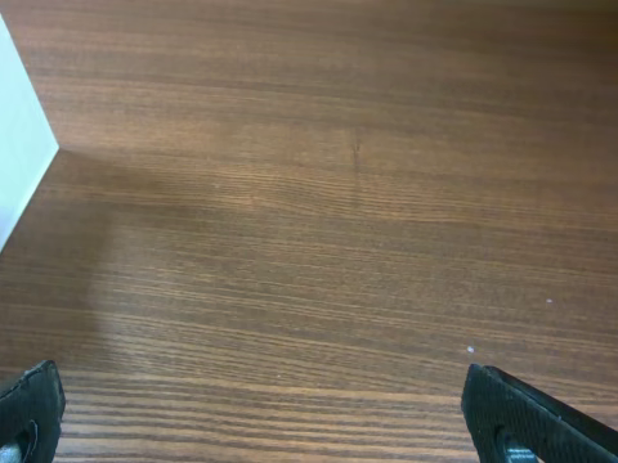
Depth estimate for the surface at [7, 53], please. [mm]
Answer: Estimated at 239 mm.
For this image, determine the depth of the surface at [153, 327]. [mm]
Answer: About 225 mm from the camera.
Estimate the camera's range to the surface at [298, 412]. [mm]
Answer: 206 mm or so.
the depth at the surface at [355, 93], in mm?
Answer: 392 mm.
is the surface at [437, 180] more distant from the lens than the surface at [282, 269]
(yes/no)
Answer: Yes.
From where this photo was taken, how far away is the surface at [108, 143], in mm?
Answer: 316 mm or so.
